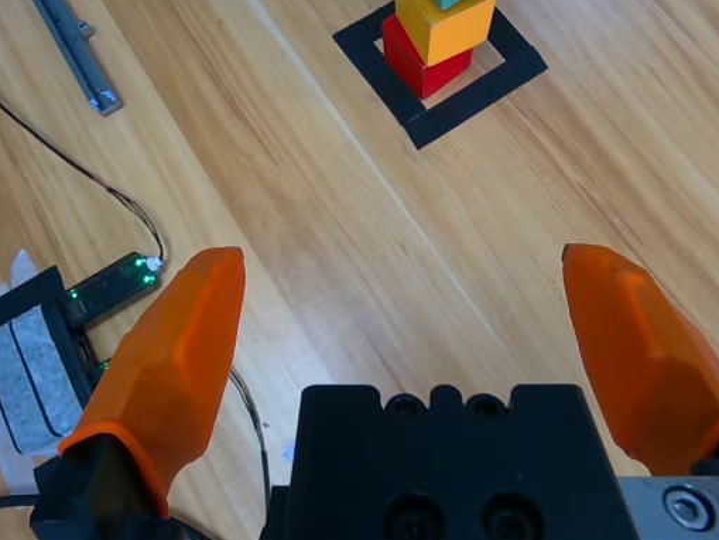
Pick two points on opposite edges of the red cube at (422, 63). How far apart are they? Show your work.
Real size ≈ 5.0 cm
Endpoints: (383, 46), (455, 78)
Apparent size = √((455 − 383)² + (78 − 46)²) = 79 px
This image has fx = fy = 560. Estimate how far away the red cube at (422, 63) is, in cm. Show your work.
Distance = focal length × real size ÷ apparent size = 560 × 5.0 ÷ 79 = 35.4 cm
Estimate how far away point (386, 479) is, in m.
0.071
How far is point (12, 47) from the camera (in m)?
0.382
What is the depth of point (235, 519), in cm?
30.0
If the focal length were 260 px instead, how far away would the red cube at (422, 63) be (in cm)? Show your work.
Distance = focal length × real size ÷ apparent size = 260 × 5.0 ÷ 79 = 16.5 cm
